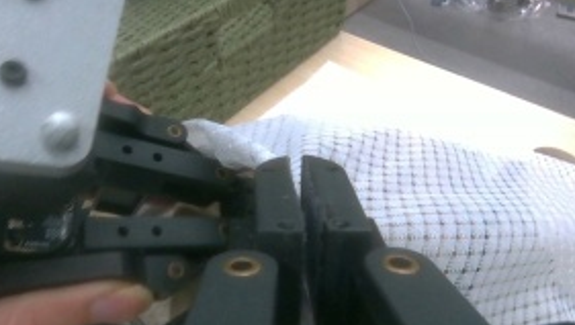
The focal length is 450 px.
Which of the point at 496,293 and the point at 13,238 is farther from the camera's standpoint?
the point at 496,293

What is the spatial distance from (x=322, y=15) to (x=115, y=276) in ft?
1.468

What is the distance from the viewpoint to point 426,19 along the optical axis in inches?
75.28

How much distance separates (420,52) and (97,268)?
1791mm

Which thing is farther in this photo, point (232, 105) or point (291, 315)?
point (232, 105)

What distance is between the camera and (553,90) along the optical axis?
1628 mm

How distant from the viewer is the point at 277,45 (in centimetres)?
44.2

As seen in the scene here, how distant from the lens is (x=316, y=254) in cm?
10.0

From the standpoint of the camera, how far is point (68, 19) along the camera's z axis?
0.065m

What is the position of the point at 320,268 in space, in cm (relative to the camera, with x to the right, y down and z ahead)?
(0.7, 2.3, 9.7)

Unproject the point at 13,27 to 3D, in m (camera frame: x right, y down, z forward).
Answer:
(-0.039, -0.019, 0.060)

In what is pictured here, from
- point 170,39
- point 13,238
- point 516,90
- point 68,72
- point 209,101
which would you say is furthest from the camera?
point 516,90

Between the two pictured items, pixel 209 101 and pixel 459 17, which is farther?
pixel 459 17

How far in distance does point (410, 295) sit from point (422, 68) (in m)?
0.468

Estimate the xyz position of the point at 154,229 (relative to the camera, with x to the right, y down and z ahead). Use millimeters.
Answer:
(-38, 19, 124)

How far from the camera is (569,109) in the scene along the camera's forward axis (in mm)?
1568

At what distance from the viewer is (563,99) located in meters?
1.601

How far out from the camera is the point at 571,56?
179.8 centimetres

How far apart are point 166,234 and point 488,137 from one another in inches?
15.20

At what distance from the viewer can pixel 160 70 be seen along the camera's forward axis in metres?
0.323

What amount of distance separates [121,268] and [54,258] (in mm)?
14

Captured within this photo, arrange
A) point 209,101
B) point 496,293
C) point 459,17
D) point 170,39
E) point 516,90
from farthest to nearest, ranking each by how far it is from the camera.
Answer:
point 459,17 > point 516,90 > point 209,101 > point 170,39 > point 496,293

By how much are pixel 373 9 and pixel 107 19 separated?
2023mm
